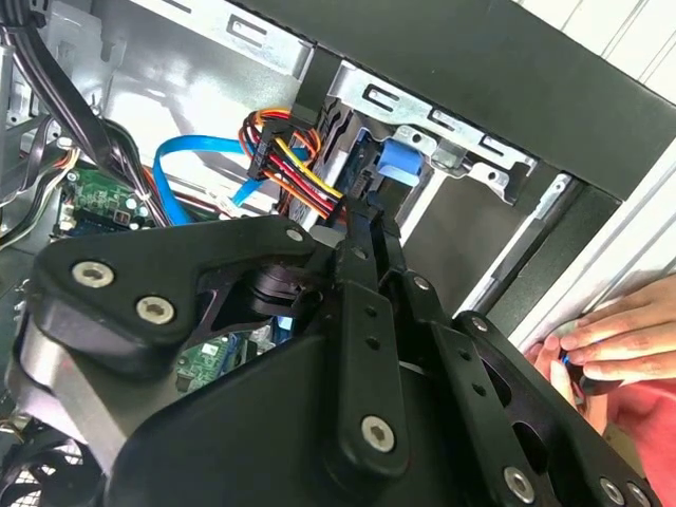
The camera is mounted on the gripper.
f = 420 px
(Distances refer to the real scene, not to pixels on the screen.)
From the spot at <640, 318> to the spot at <320, 81> it is 38.9 cm.
Between the spot at <350, 165> and the spot at <245, 323>, the one that comes first in depth is the spot at <245, 323>.
The distance between the lens and the spot at <77, 301> is 6.3 cm.
